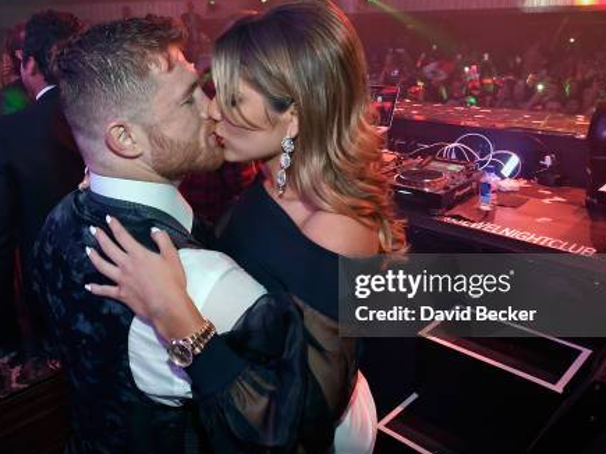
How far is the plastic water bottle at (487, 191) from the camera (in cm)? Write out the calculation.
Edges: (489, 171), (486, 212)
Actual span ≈ 18.9 cm
Apparent span = √((489 - 486)² + (212 - 171)²) = 41 px
Focal length ≈ 560 px
Depth = focal length · actual span / apparent span = 560 · 18.9 / 41 = 258.1 cm
